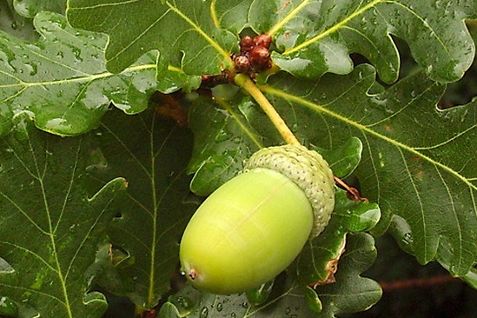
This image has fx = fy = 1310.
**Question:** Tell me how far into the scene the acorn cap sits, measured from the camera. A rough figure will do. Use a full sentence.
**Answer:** The acorn cap has a depth from the camera of 0.22 m.

